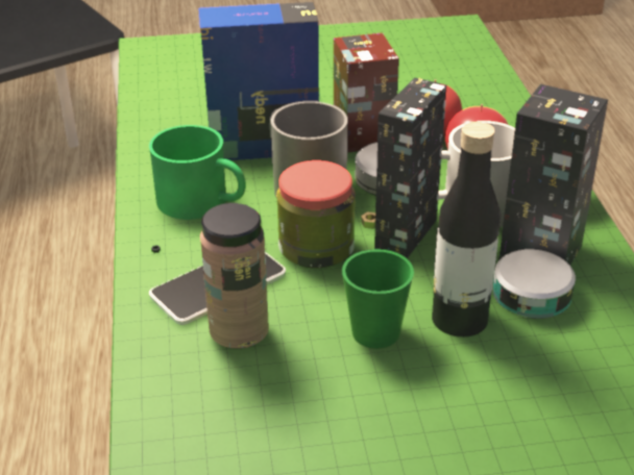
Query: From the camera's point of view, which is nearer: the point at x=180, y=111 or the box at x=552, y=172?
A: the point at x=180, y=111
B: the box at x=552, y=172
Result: B
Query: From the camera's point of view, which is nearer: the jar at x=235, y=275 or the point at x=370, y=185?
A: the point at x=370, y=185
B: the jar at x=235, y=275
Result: B
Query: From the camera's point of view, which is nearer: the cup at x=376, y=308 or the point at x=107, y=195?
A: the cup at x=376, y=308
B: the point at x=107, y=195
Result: A
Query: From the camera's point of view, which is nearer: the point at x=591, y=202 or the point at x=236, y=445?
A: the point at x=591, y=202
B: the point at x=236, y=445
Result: B
